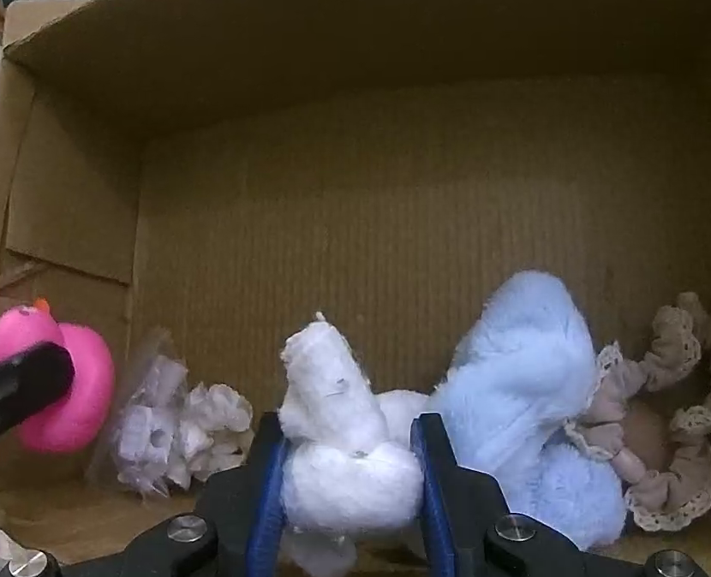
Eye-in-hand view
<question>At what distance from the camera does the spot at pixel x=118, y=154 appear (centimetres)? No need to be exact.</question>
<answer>24 cm</answer>
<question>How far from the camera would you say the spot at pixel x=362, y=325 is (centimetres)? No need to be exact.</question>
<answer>21 cm</answer>
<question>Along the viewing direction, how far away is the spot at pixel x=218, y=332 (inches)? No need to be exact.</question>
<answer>9 in</answer>
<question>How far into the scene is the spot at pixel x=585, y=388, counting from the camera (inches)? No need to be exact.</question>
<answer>5 in</answer>
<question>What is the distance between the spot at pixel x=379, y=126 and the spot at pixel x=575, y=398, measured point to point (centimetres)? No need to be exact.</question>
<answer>15 cm</answer>
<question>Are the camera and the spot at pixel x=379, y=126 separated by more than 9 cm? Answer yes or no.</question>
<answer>Yes</answer>
